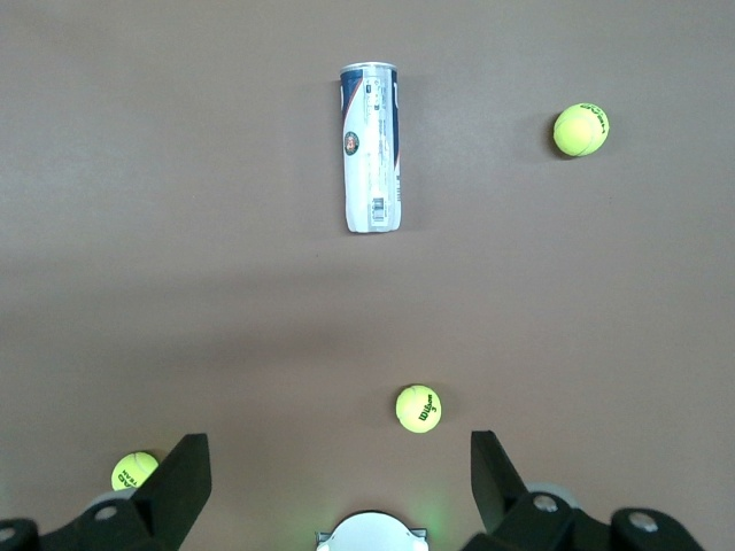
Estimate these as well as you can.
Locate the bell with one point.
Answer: I can't answer that: there isn't a bell in the photo.
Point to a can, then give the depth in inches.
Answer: <370, 147>, 22.2 inches
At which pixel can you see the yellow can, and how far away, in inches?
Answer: The camera can't see the yellow can from here.
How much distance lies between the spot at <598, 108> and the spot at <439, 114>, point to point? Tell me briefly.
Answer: Roughly 8.1 inches in a straight line.
